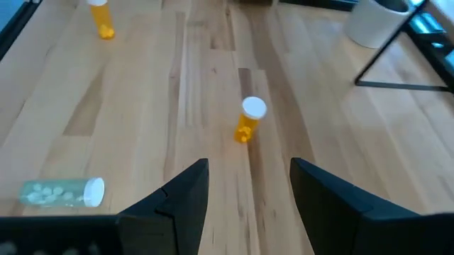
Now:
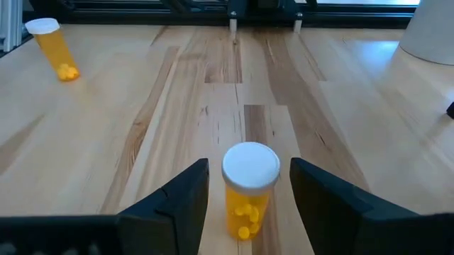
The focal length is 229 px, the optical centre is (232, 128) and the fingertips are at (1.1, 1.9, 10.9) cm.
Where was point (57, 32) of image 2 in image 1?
[105, 4]
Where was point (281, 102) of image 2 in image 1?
[261, 67]
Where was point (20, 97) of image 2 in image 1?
[78, 51]
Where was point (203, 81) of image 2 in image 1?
[209, 47]
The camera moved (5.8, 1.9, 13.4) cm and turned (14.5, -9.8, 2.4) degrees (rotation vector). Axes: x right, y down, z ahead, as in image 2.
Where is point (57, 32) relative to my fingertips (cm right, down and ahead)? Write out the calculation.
Same point in image 1: (105, 4)
Lens distortion: small
Corrected for the turn = (105, 4) rotated by (-14.5, 9.8, -2.4) degrees = (158, 81)
Parallax in x = 158 - 57 = 101 px
Pixels from centre = 158 - 232 = -74 px
Depth = (focal length * move right - pixels from centre * move ahead) / parallax = (229 * 5.8 - (-74) * 13.4) / 101 = (1328.2 - (-991.6)) / 101 = 2319.8 / 101 = 23.0 cm
Right of the camera ≈ -17.8 cm
Down from the camera ≈ -9.7 cm
From the fingertips = (right, down, depth) - fingertips = (-17.8, -9.7, 23.0) - (1.1, 1.9, 10.9) = (-18.9, -11.6, 12.1) cm
Between the fingers? no
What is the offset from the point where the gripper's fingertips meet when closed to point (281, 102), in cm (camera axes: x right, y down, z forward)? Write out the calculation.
Same point in image 1: (261, 67)
Lens distortion: small
Corrected for the turn = (261, 67) rotated by (-14.5, 9.8, -2.4) degrees = (299, 123)
Parallax in y = 123 - 102 = 21 px
Pixels from centre = 123 - 128 = -5 px
Depth = (focal length * move down - pixels from centre * move ahead) / parallax = (229 * 1.9 - (-5) * 13.4) / 21 = (435.1 - (-67)) / 21 = 502.1 / 21 = 23.9 cm
Right of the camera = (x - centre x) * depth / focal length = (281 - 232) * 23.9 / 229 = 5.1 cm
Down from the camera = (y - centre y) * depth / focal length = (102 - 128) * 23.9 / 229 = -2.7 cm
From the fingertips = (right, down, depth) - fingertips = (5.1, -2.7, 23.9) - (1.1, 1.9, 10.9) = (4.0, -4.6, 13.0) cm
Between the fingers? no
